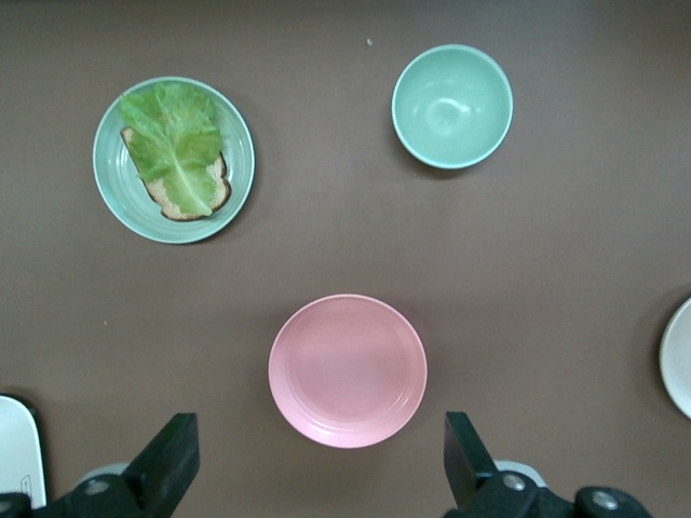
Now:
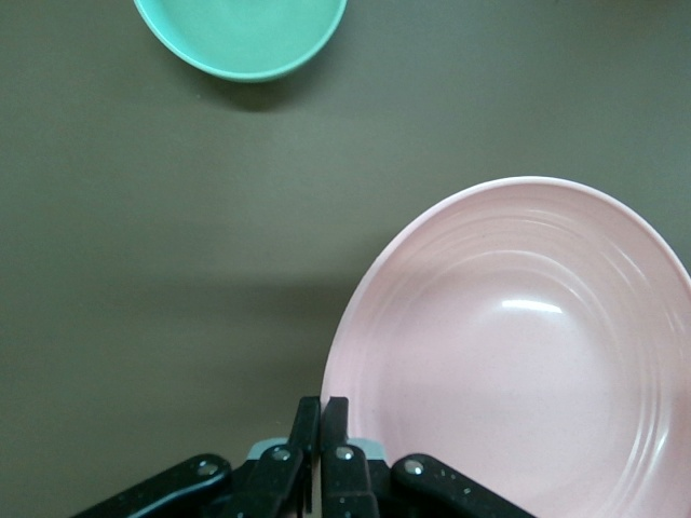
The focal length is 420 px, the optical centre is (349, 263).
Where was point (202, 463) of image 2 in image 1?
on the gripper
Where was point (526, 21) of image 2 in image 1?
[618, 100]
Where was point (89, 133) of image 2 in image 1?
[353, 203]
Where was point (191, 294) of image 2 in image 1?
[416, 293]
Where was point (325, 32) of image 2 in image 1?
[500, 136]
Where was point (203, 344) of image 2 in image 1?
[424, 324]
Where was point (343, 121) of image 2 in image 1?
[502, 179]
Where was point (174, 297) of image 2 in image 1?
[405, 296]
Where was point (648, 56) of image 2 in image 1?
out of view
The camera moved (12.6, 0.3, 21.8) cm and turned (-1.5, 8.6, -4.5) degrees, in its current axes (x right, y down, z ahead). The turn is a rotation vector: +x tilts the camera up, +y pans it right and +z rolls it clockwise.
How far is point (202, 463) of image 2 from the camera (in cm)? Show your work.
Match in image 1: it moves with the camera, so can't triangulate
Depth by eye ≈ 11.0 cm
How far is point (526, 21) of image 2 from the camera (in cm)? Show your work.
Match in image 1: (618, 100)
Lens distortion: small
Corrected for the turn = (618, 100) rotated by (1.5, -8.6, 4.5) degrees = (549, 119)
Shift in y = 119 - 21 = 98 px
Pixels from centre = 119 - 263 = -144 px
Depth = (focal length * move down - pixels from centre * move ahead) / shift = (420 * 0.3 - (-144) * 21.8) / 98 = (126 - (-3139.2)) / 98 = 3265.2 / 98 = 33.3 cm
